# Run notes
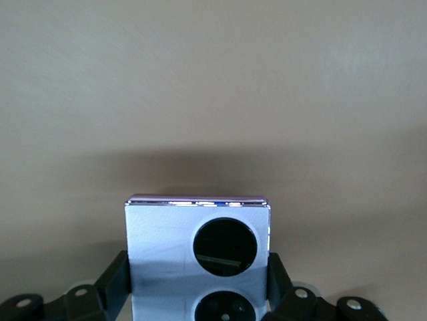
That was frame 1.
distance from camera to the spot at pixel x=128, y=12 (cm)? Roughly 16.0 centimetres
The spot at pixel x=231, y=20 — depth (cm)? Roughly 17.6 centimetres
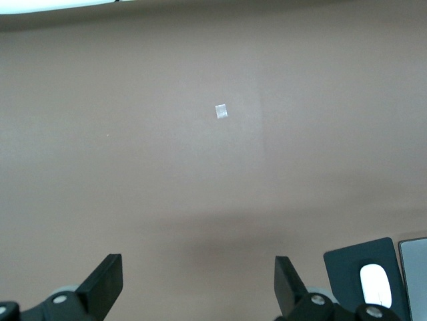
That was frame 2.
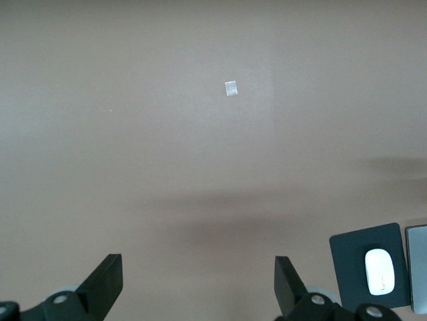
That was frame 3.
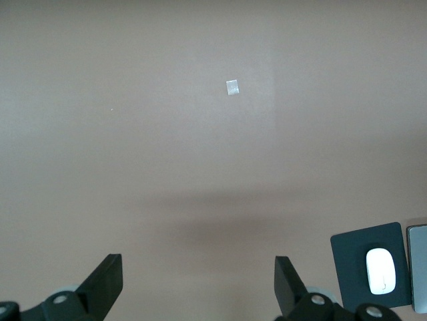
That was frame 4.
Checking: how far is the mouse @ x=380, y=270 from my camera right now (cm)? Roughly 58.2 centimetres
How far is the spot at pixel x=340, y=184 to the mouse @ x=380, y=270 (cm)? Roughly 21.6 centimetres
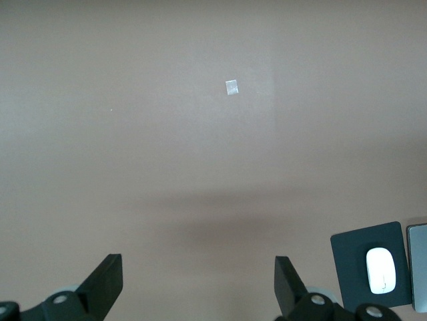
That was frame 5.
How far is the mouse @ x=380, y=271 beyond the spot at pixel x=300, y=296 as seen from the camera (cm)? Roughly 47.0 centimetres
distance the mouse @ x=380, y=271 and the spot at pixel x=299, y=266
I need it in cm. Roughly 17.7 centimetres
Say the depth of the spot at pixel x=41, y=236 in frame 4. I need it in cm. Roughly 63.0 centimetres
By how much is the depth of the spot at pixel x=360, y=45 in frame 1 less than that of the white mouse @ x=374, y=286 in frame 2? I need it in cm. 38.0 centimetres
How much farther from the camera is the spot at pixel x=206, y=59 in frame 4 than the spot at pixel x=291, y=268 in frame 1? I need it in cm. 34.8 centimetres
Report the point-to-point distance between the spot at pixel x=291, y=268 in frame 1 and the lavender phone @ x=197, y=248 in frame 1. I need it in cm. Roughly 12.7 centimetres
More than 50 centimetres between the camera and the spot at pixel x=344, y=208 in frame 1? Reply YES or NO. NO
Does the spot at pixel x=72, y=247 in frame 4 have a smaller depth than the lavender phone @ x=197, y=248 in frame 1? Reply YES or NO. NO
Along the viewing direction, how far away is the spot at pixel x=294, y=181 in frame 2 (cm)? Roughly 60.2 centimetres
